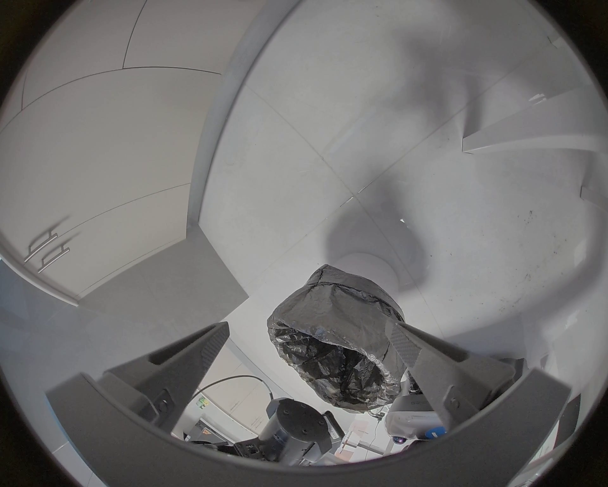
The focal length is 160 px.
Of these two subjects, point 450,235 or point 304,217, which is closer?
point 450,235

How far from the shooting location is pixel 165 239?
0.62 m

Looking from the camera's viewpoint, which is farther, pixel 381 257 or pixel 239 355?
pixel 239 355

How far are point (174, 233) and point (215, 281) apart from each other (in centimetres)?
31.8

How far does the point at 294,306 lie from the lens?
8.66 inches

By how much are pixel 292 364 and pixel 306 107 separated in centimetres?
56.9

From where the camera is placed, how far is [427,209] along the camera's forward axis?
10.64 inches

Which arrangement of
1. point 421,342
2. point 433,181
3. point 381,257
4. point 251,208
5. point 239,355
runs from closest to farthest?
point 421,342 < point 433,181 < point 381,257 < point 251,208 < point 239,355

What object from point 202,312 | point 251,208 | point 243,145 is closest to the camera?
point 243,145

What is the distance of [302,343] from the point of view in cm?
31.1

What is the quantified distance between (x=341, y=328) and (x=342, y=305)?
0.04 meters

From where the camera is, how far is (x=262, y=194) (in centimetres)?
48.1

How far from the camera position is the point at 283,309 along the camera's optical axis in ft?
0.72

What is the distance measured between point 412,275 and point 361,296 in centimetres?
20.8

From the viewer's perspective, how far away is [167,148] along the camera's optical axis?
31.0 centimetres

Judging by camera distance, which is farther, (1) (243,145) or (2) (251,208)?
(2) (251,208)

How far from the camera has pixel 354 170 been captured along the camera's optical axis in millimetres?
315

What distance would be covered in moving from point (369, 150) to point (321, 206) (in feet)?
0.55

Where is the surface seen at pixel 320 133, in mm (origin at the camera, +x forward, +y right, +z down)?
(314, 33, -239)

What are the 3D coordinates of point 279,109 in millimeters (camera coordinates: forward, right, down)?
(330, -64, -327)

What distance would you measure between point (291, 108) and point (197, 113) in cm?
23.6

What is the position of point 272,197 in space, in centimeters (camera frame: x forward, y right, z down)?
(46.4, -9.7, -13.4)

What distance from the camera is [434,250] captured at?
29.0cm
